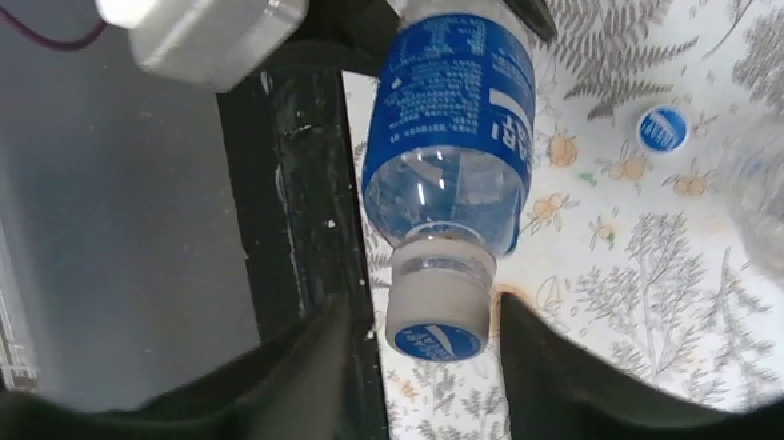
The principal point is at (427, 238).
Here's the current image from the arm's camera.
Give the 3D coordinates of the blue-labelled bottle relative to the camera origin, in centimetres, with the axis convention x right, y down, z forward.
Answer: 0.6, -1.7, 15.8
